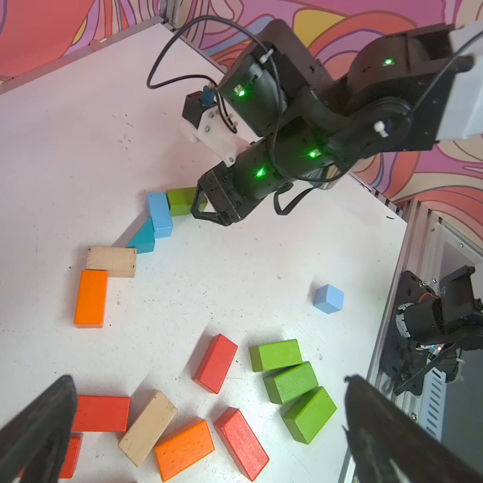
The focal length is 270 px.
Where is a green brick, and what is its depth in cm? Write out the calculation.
Position in the image: (314, 408)
Edges: (291, 434), (328, 394)
Span in the image = sqrt((328 - 291)^2 + (434 - 394)^2) = 54 px
Actual span: about 6.5 cm
Depth = focal length * actual span / span in the image = 270 * 6.5 / 54 = 32.5 cm
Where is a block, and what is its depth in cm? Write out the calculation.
Position in the image: (137, 443)
Edges: (136, 419), (159, 437)
Span in the image = sqrt((159 - 136)^2 + (437 - 419)^2) = 29 px
Actual span: about 2.9 cm
Depth = focal length * actual span / span in the image = 270 * 2.9 / 29 = 27.0 cm
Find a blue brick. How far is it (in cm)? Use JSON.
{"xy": [330, 297], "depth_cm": 40.8}
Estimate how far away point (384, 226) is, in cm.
55.5
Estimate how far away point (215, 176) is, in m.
0.322
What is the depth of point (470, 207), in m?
0.573
